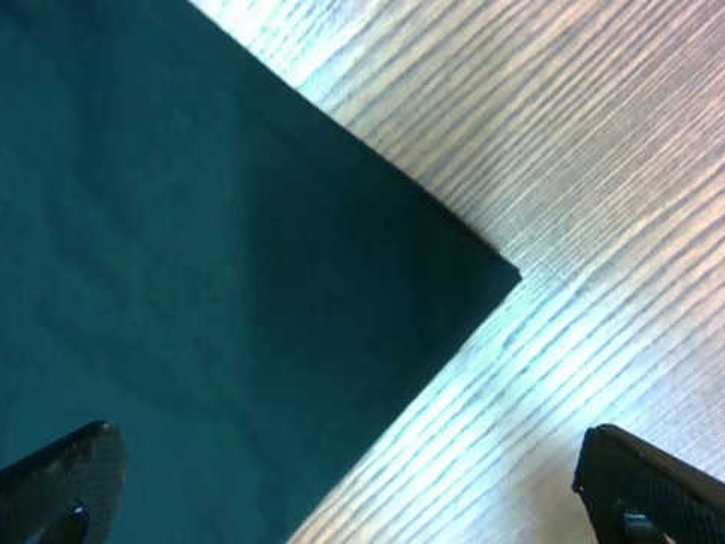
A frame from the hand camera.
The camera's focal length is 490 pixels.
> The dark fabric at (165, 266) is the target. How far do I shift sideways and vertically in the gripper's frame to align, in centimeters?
9.1 cm to the left, 2.6 cm down
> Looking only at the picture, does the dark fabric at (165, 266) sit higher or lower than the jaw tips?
higher
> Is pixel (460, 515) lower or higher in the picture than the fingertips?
lower
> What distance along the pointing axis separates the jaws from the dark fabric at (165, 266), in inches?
5.7 in
